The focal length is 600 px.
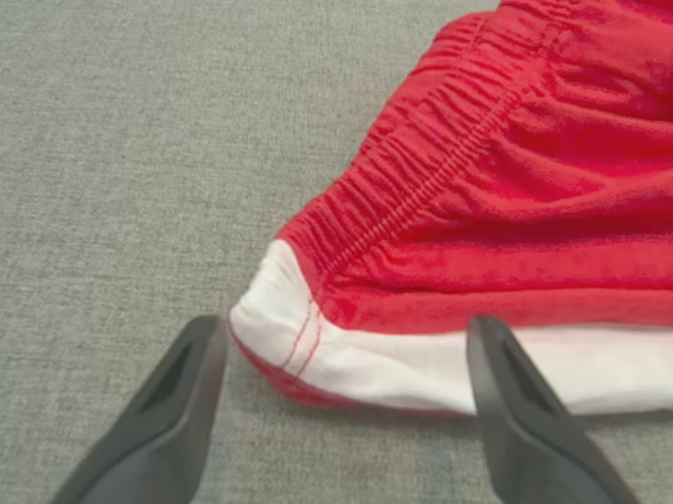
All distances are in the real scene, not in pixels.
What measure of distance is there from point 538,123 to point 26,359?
5.04 inches

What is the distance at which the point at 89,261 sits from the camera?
152 mm

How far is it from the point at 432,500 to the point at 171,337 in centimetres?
6.8

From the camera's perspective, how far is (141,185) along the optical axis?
0.172 m

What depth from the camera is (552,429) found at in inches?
3.02

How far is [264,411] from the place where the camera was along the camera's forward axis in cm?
12.8

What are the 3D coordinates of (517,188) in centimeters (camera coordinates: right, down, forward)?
(4.1, -1.4, 13.8)

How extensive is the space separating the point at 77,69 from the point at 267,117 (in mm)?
72

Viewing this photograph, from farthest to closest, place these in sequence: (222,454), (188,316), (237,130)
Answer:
1. (237,130)
2. (188,316)
3. (222,454)

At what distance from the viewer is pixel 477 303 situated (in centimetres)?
13.1

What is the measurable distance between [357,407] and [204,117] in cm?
11.3

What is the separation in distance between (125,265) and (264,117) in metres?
0.074

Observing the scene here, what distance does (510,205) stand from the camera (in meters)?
0.136

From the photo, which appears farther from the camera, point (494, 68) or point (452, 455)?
point (494, 68)

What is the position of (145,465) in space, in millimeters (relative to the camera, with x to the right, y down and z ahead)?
(-24, 27, 73)

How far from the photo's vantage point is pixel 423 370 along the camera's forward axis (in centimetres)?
12.2

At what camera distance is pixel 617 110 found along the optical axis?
14.9 centimetres

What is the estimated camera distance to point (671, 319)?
0.134 m

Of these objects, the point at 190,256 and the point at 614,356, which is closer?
the point at 614,356

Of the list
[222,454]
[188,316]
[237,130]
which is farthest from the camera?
[237,130]

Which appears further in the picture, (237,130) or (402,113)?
(237,130)

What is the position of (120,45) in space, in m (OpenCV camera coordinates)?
(-0.080, -0.076, 0.228)

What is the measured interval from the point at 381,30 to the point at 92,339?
0.175 meters
